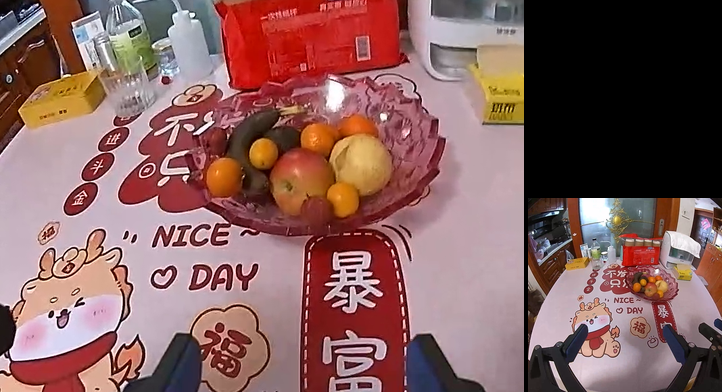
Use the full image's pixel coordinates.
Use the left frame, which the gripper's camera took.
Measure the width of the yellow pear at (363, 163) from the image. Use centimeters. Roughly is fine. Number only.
6
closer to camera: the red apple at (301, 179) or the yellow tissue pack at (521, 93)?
red apple
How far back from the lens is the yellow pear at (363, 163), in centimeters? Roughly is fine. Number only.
40
